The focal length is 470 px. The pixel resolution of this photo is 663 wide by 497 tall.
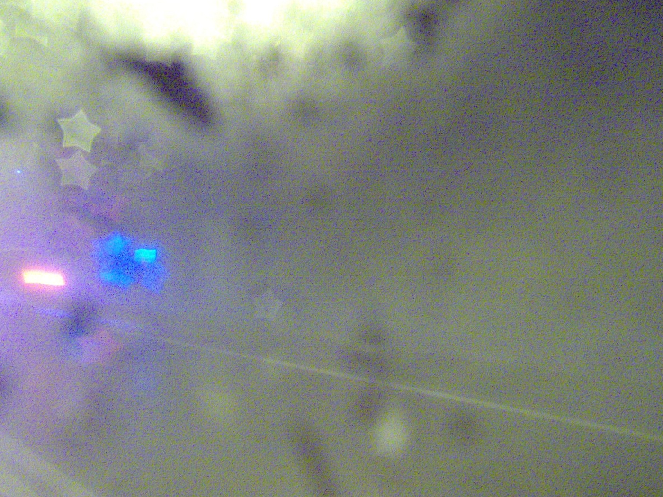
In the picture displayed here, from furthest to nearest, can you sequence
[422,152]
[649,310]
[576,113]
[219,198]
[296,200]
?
[219,198] → [296,200] → [422,152] → [576,113] → [649,310]

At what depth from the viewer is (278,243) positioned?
8727 mm

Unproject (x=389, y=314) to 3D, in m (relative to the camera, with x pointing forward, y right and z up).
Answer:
(7.22, 0.86, -0.96)

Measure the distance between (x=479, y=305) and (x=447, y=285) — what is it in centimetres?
53

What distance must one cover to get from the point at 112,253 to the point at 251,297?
561cm

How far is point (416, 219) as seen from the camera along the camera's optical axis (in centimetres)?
715

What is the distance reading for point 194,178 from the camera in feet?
33.1

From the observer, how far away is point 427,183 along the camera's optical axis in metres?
7.00

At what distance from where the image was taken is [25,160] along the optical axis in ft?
47.9

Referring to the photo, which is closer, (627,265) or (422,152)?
(627,265)

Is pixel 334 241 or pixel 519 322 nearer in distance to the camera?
pixel 519 322

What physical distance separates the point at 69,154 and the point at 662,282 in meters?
13.7

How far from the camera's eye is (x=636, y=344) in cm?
548

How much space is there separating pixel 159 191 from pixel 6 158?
8014 millimetres

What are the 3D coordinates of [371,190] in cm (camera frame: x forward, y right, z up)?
(756, 63, 89)

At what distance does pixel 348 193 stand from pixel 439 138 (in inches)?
68.2

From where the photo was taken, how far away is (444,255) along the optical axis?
6.85 m

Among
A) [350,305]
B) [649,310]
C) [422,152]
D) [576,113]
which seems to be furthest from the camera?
[350,305]

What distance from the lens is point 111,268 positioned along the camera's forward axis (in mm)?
12287

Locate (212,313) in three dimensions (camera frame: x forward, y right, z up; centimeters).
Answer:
(958, -245, -130)

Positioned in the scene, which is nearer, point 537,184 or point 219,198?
point 537,184

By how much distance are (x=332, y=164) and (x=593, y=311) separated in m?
4.25

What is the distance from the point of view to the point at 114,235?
40.6 ft
